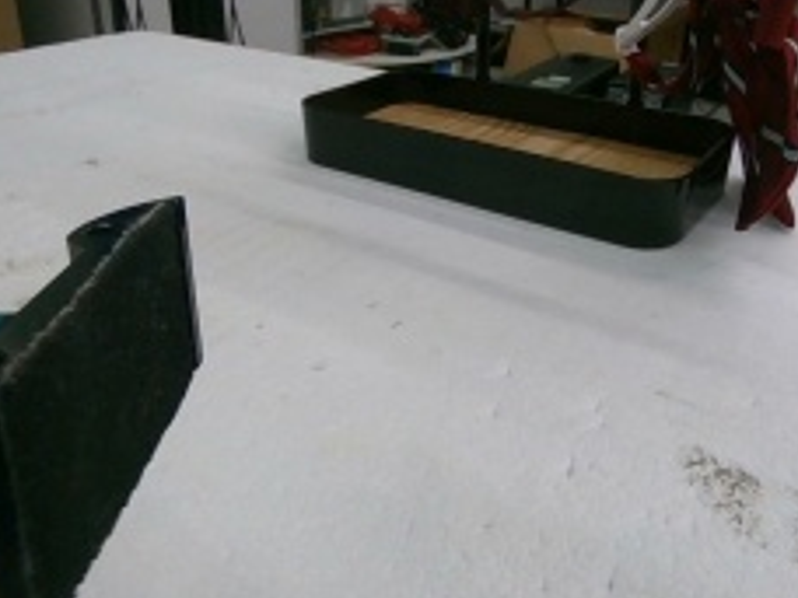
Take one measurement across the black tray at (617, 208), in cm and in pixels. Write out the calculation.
Physical span ≈ 19.7 cm
Edges: (306, 119), (723, 192)
Span in the image = √((723 − 306)² + (192 − 119)²) = 423 px
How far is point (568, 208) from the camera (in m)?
0.311
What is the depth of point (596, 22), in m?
2.766
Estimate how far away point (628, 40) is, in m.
0.338
